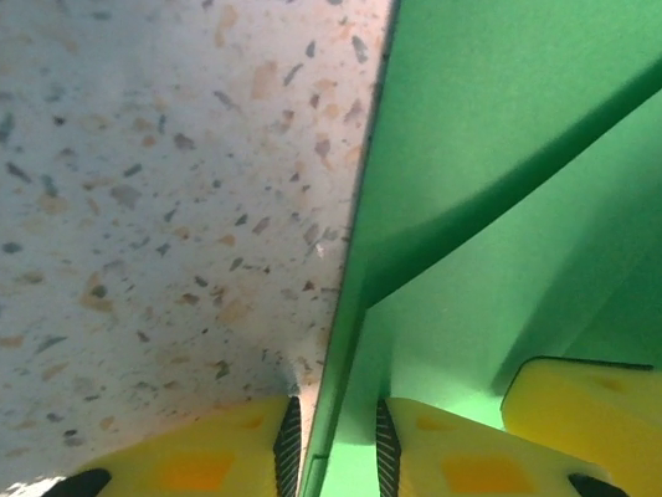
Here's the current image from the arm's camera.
Query: Nearer to camera: the spot at pixel 273,415, or the spot at pixel 442,385?
Result: The spot at pixel 273,415.
Query: At what distance from the camera does the spot at pixel 124,220 appear? Answer in cm.
Result: About 6.3 centimetres.
Query: Tell me the distance from the camera to the spot at pixel 552,331. Answer in cm.
Result: About 10.6 centimetres.
Query: Camera distance of the spot at pixel 211,399? Answer in cm.
Result: About 8.4 centimetres.
Query: What's the depth to the spot at pixel 476,198? Answer in cm.
Result: About 8.6 centimetres.
Query: Depth of the spot at pixel 569,203 from the viewer? Answer in cm.
Result: About 9.2 centimetres.
Query: how far is the spot at pixel 569,203 from the spot at pixel 124,220 in real life
Answer in cm.
Result: About 7.8 centimetres.
